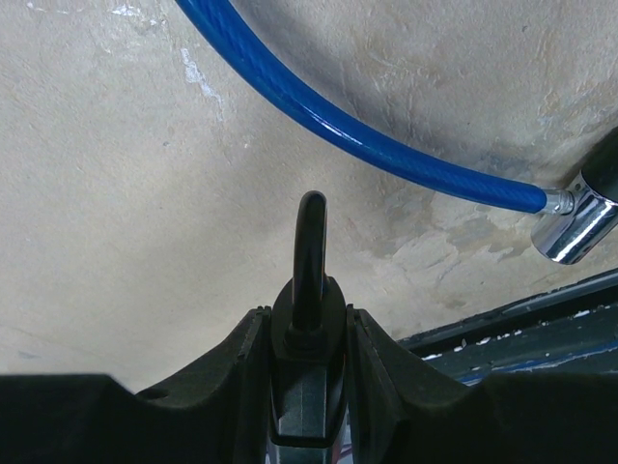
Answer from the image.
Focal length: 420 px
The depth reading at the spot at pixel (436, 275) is 0.25 m.
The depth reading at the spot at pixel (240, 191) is 0.19 m.
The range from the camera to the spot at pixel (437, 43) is 0.14 m.
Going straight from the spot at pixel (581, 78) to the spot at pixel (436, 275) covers 0.13 m.
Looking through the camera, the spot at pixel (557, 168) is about 0.18 m away.
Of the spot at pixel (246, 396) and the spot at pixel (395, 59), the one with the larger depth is the spot at pixel (395, 59).
